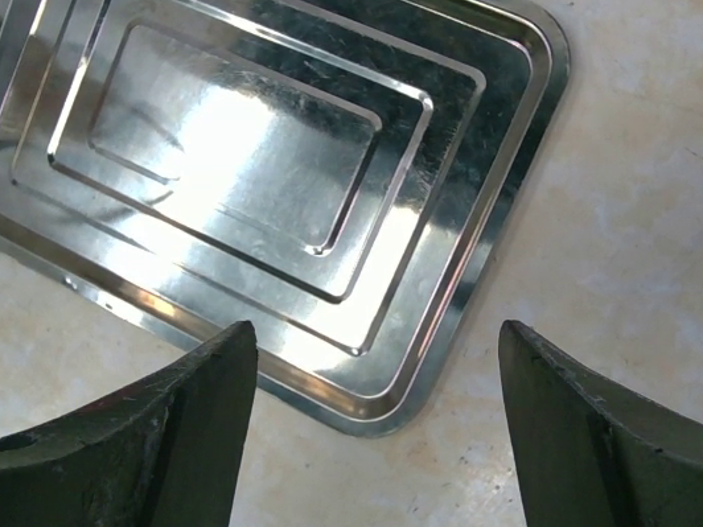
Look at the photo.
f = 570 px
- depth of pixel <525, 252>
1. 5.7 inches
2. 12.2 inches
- 2
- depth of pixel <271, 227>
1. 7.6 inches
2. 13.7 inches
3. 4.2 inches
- 2
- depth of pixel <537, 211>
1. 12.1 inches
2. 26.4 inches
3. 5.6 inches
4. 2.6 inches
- 1
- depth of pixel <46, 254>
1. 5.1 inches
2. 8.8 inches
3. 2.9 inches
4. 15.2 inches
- 4
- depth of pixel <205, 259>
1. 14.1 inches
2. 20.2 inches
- 1
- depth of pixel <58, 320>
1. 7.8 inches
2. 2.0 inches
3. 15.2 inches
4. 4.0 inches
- 3
